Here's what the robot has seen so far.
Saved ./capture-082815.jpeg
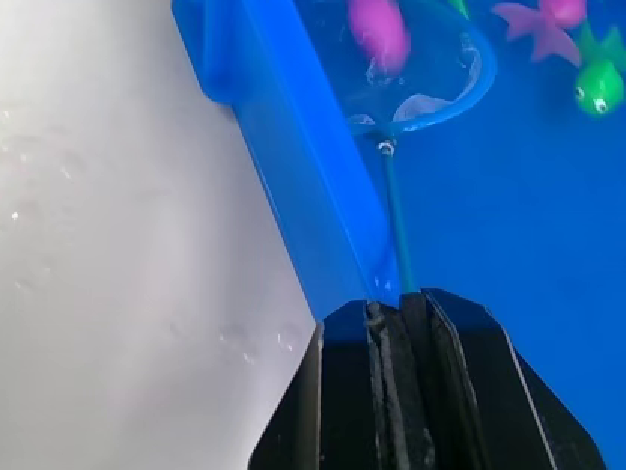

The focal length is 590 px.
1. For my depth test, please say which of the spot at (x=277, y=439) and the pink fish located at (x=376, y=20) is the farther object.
the pink fish located at (x=376, y=20)
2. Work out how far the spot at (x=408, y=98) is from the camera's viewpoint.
about 19 cm
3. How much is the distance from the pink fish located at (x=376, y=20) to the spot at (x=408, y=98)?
about 3 cm
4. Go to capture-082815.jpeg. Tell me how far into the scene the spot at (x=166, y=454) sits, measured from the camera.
about 16 cm
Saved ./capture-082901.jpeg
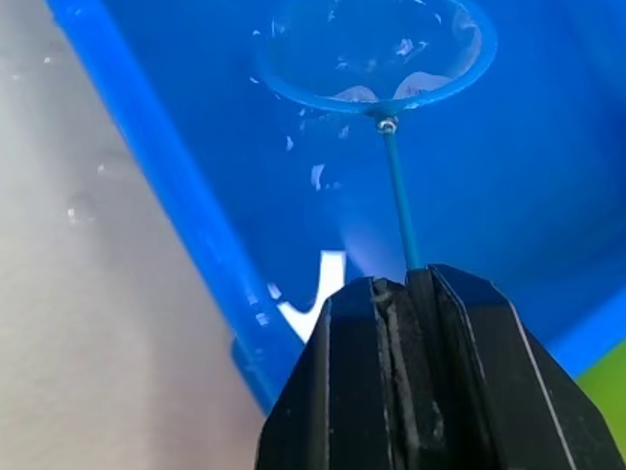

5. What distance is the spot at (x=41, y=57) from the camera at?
about 19 cm
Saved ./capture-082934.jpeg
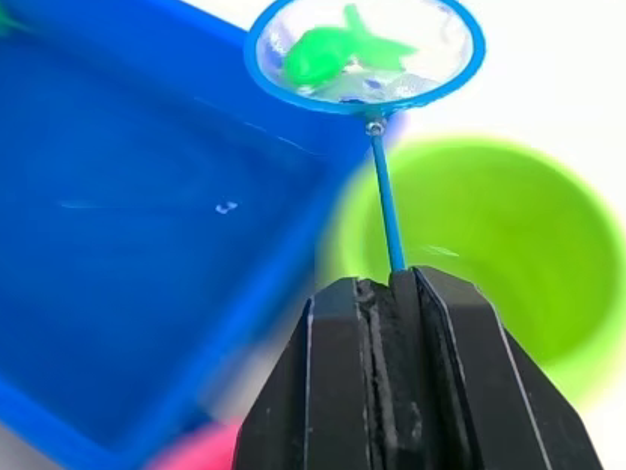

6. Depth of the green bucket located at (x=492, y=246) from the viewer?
about 25 cm
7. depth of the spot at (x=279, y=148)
about 31 cm
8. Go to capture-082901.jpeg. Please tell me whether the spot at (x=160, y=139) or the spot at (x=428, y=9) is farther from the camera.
the spot at (x=428, y=9)
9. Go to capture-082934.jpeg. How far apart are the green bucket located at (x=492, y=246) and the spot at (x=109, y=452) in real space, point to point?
about 17 cm
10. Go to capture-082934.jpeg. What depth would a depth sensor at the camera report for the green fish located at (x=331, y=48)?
about 21 cm
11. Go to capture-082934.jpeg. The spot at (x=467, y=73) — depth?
about 19 cm
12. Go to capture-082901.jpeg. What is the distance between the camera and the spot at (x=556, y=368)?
about 6 cm
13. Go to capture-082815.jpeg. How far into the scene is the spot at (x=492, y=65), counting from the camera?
about 18 cm
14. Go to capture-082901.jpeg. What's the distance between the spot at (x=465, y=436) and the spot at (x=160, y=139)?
about 9 cm
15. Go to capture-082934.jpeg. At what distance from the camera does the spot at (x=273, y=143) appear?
about 31 cm
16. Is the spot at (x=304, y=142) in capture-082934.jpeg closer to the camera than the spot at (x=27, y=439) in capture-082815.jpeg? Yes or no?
no
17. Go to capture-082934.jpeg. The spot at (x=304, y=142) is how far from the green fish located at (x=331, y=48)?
about 10 cm
